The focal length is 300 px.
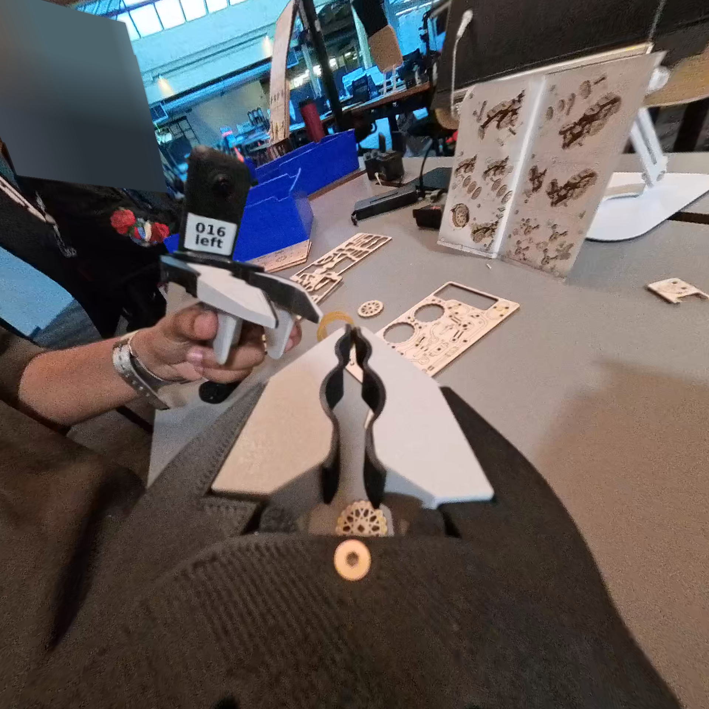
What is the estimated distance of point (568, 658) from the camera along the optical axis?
0.132 ft

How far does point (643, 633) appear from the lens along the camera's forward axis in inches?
4.94

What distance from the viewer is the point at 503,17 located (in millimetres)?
309

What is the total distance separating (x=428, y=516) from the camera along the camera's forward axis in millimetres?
60

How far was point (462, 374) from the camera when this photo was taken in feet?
0.83

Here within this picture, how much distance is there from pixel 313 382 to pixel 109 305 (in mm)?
1360

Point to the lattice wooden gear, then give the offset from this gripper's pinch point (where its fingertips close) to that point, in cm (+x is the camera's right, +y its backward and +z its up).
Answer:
(360, 519), offset (0.4, -3.9, -12.0)

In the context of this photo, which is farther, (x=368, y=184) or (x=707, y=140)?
(x=707, y=140)

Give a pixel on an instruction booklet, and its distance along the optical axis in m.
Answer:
(529, 173), 0.301 m

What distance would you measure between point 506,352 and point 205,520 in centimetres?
25.5

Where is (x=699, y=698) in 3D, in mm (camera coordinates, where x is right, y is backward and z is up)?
(129, -111, -128)

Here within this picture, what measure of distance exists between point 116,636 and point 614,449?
0.23m

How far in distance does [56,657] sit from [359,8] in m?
3.29

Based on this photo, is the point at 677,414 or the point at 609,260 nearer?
the point at 677,414

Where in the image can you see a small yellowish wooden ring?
(332, 318)

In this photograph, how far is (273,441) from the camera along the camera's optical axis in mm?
76

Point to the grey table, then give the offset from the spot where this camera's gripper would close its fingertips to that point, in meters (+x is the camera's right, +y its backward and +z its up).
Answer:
(575, 403), offset (0.152, -0.052, -0.048)

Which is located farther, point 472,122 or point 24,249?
point 24,249

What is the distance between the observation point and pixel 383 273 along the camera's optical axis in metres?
0.42

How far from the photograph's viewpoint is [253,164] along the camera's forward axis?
4.046 ft

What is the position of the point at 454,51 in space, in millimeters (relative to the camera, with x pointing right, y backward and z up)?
(117, -349, 355)

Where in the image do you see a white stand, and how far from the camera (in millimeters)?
(644,199), 344 millimeters
